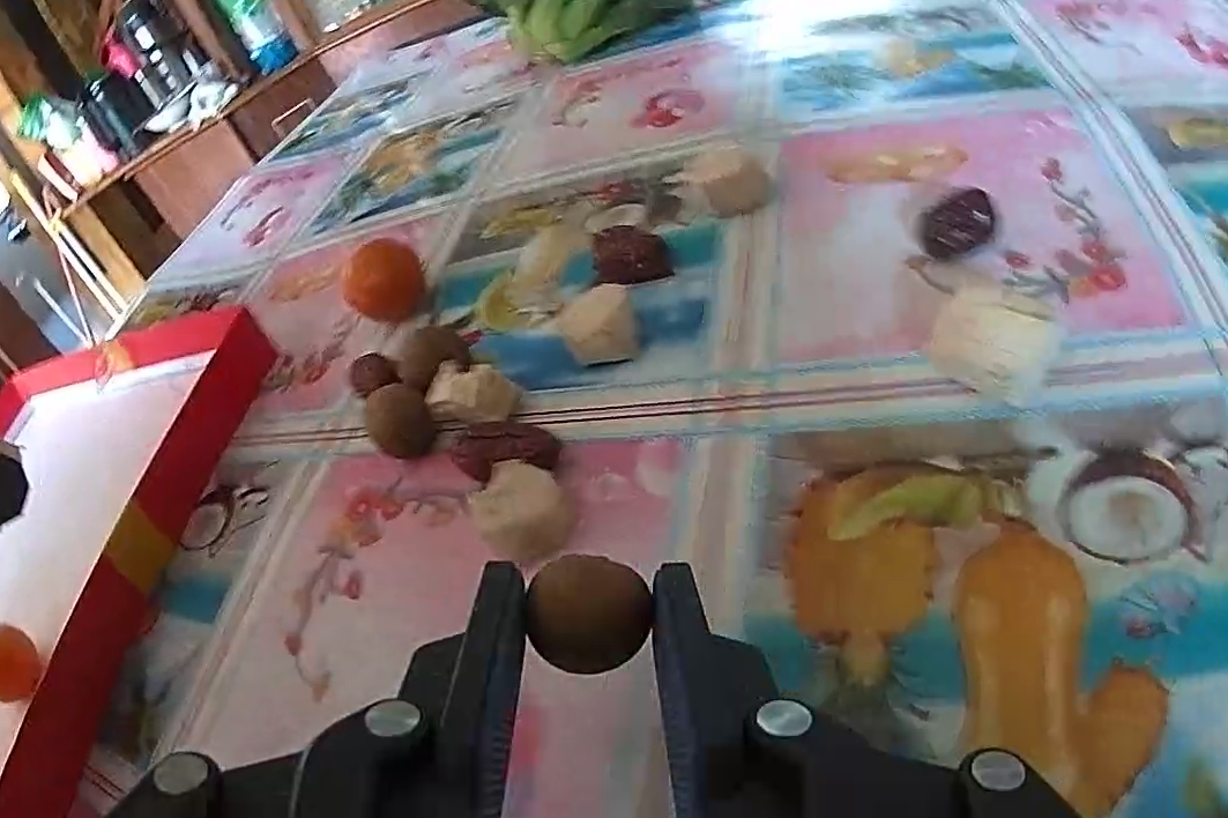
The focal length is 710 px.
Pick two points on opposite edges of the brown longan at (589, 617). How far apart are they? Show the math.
Physical size ≈ 2.0 cm
Edges: (589, 555), (589, 674)
Apparent size = 674 - 555 = 119 px
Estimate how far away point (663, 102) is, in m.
0.334
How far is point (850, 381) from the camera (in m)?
0.173
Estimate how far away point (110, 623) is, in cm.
19.7
